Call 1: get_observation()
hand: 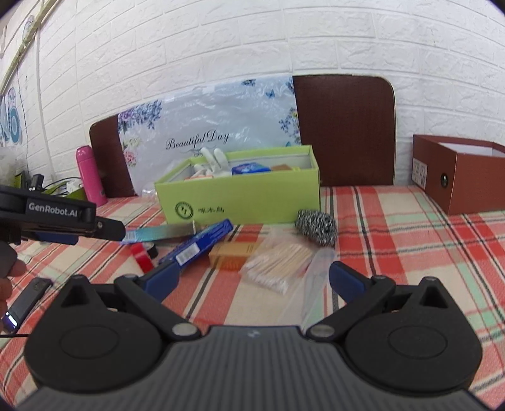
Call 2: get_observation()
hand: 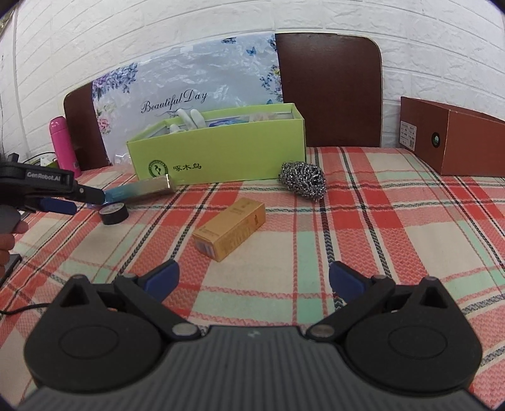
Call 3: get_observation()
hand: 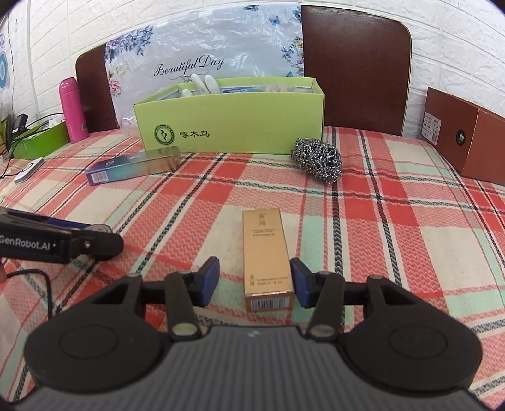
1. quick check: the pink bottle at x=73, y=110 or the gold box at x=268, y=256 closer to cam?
The nearer one is the gold box.
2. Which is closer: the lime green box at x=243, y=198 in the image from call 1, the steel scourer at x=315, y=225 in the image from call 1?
Closer: the steel scourer
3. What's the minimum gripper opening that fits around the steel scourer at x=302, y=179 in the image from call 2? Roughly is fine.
Somewhere near 4 cm.
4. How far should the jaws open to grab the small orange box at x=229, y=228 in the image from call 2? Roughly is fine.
About 4 cm.
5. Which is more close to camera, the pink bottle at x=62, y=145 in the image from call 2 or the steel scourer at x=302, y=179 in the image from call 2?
Should be the steel scourer.
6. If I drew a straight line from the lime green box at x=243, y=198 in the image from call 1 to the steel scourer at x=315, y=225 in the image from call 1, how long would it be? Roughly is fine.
I'd say 12 cm.
